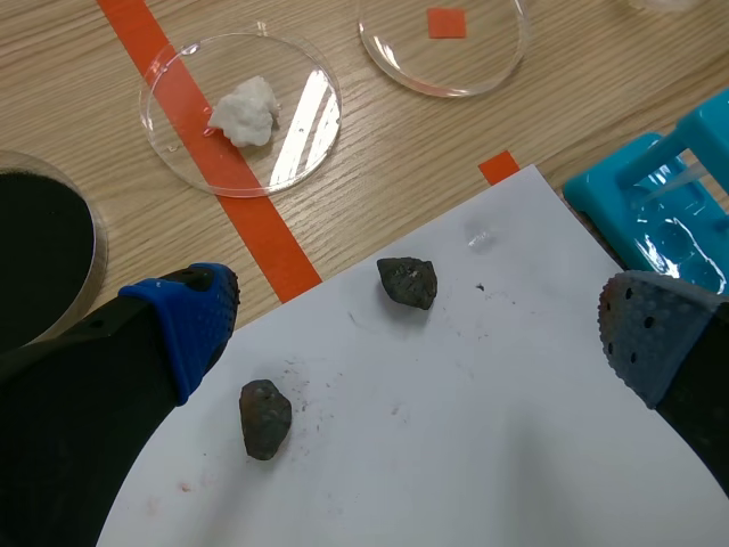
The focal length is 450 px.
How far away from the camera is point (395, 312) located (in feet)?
0.649

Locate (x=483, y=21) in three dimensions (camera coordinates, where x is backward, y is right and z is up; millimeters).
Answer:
(-247, 64, 145)

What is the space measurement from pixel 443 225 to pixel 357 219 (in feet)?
0.134

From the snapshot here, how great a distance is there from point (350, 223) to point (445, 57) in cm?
11.0

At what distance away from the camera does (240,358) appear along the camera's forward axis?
7.31 inches

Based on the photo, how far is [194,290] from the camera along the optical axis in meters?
0.094

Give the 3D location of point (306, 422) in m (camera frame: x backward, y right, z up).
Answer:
(-0.182, -0.025, -0.057)

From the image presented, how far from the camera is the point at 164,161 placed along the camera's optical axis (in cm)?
20.4

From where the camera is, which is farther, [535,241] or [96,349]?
[535,241]

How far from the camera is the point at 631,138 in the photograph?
0.786 ft

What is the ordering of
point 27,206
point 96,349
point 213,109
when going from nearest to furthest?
point 96,349 → point 27,206 → point 213,109

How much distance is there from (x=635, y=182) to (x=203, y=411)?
0.714ft

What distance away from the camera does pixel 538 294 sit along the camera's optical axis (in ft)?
0.681

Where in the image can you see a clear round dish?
(308, 114)

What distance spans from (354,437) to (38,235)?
157mm

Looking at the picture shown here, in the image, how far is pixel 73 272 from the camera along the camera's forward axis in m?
0.183

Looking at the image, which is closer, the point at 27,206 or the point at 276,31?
the point at 27,206

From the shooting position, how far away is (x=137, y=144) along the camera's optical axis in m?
0.205
